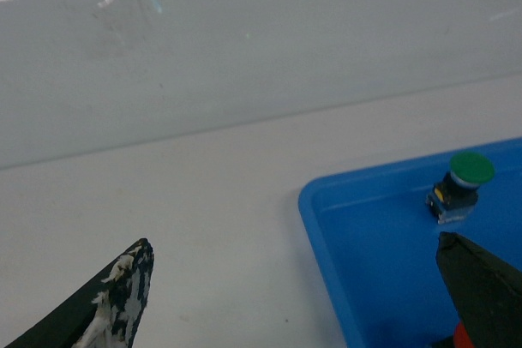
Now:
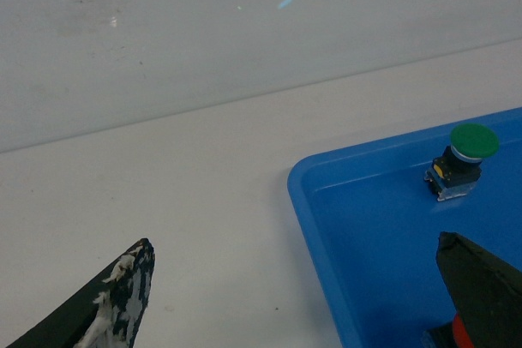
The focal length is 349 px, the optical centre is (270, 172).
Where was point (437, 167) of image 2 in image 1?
[438, 191]
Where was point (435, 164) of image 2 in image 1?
[435, 188]
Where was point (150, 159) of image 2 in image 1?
[166, 176]
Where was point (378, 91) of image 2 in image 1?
[381, 118]
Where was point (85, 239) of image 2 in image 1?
[104, 249]
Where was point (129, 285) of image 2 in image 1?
on the gripper
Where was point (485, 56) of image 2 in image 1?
[481, 88]
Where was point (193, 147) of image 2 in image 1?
[207, 165]
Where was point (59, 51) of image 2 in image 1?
[86, 72]
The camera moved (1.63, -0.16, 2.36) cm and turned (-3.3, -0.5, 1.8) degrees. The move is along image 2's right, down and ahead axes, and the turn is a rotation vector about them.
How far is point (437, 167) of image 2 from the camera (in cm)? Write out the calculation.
In image 1: (438, 191)
Lens distortion: small
Corrected for the turn = (438, 191) rotated by (3.3, 0.5, -1.8) degrees = (442, 166)
Disparity in x = 442 - 437 = 5 px, too small to triangulate
Depth ≈ 32.2 cm
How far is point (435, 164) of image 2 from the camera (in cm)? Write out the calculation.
In image 1: (435, 188)
Lens distortion: small
Corrected for the turn = (435, 188) rotated by (3.3, 0.5, -1.8) degrees = (439, 163)
Disparity in x = 439 - 435 = 4 px, too small to triangulate
Depth ≈ 32.3 cm
